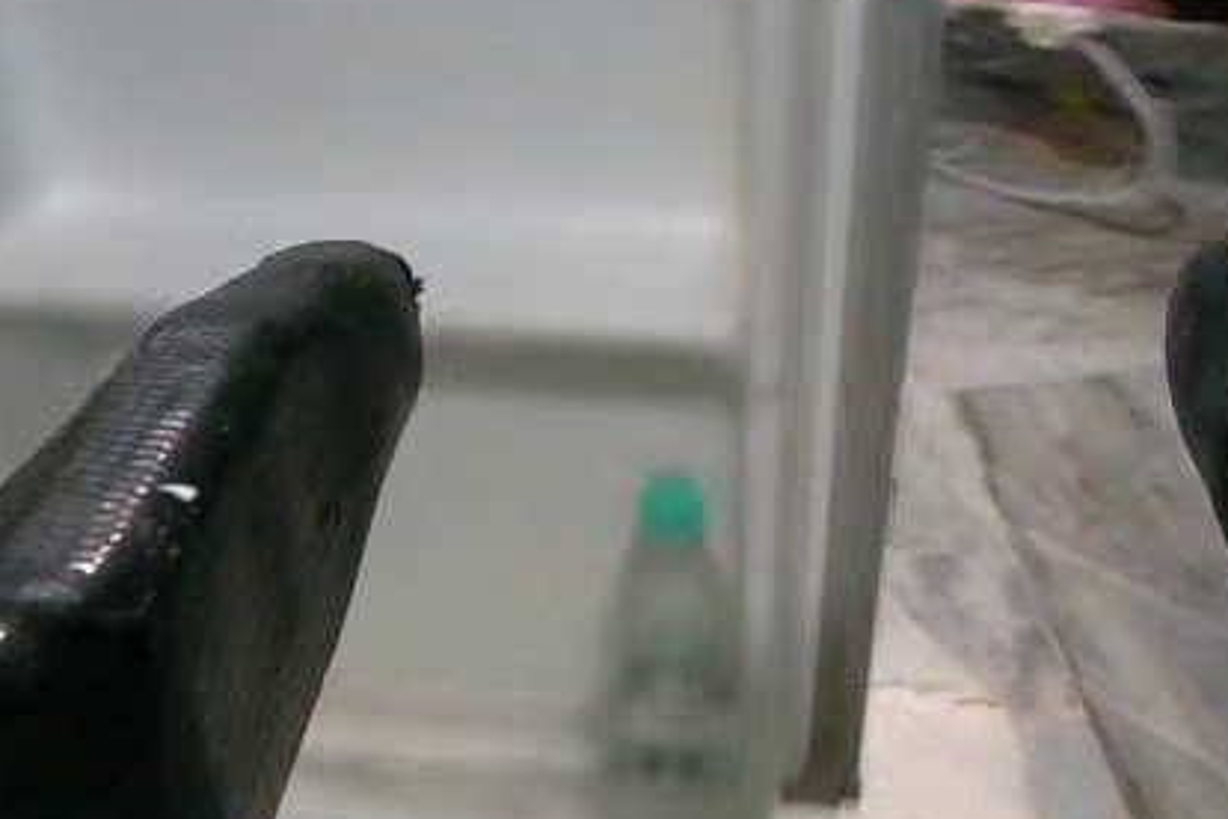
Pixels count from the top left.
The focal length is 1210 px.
The span of the bottle from edge to edge is 5.5 centimetres.
